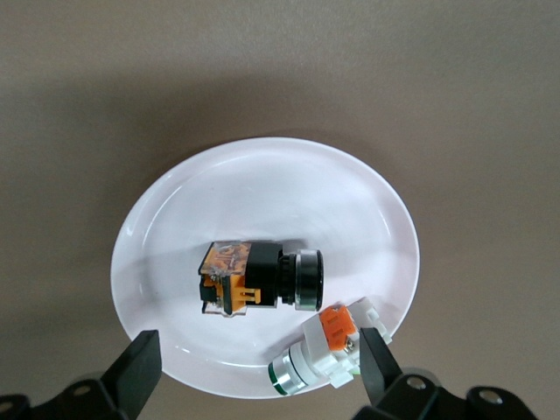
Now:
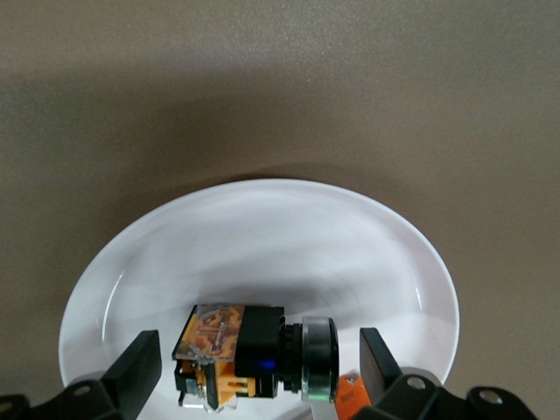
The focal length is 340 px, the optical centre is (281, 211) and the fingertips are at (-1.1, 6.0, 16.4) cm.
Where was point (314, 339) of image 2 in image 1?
[305, 263]
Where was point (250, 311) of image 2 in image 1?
[256, 245]
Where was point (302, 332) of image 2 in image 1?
[296, 259]
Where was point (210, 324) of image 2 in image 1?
[225, 253]
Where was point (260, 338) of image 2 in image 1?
[264, 261]
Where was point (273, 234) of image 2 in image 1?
[275, 184]
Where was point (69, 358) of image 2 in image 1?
[118, 282]
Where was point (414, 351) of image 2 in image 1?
[386, 283]
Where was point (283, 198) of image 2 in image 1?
[283, 154]
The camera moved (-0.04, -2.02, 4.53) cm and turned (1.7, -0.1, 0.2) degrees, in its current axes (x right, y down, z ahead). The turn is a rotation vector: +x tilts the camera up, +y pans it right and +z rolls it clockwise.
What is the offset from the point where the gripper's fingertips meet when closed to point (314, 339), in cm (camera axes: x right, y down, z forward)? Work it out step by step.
Same point in image 1: (305, 263)
Lens distortion: small
With the camera's turn undone = (305, 263) rotated by (-1.7, 0.1, -0.2) degrees = (306, 273)
Shift in y = 273 − 339 = -66 px
Pixels from centre = 273 − 211 = 62 px
Depth = (focal length × move down − pixels from centre × move ahead) / shift = (340 × (-2.02) − 62 × 4.53) / (-66) = (-686.8 − 280.86) / (-66) = -967.66 / (-66) = 14.7 cm
Right of the camera = (x − centre x) × depth / focal length = (314 − 281) × 14.7 / 340 = 1.4 cm
Down from the camera = (y − centre y) × depth / focal length = (339 − 211) × 14.7 / 340 = 5.5 cm
Offset = (right, down, depth) − fingertips = (1.4, 5.5, 14.7) − (-1.1, 6.0, 16.4) = (2.5, -0.5, -1.7) cm
Would the fingertips close on that exact spot? maybe
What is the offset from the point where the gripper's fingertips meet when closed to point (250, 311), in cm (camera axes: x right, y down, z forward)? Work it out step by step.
Same point in image 1: (256, 245)
Lens distortion: small
With the camera's turn undone = (256, 245) rotated by (-1.7, 0.1, -0.2) degrees = (257, 255)
Shift in y = 255 − 311 = -56 px
Pixels from centre = 255 − 211 = 44 px
Depth = (focal length × move down − pixels from centre × move ahead) / shift = (340 × (-2.02) − 44 × 4.53) / (-56) = (-686.8 − 199.32) / (-56) = -886.12 / (-56) = 15.8 cm
Right of the camera = (x − centre x) × depth / focal length = (250 − 281) × 15.8 / 340 = -1.4 cm
Down from the camera = (y − centre y) × depth / focal length = (311 − 211) × 15.8 / 340 = 4.6 cm
Offset = (right, down, depth) − fingertips = (-1.4, 4.6, 15.8) − (-1.1, 6.0, 16.4) = (-0.3, -1.4, -0.6) cm
Would the fingertips close on that exact spot? maybe
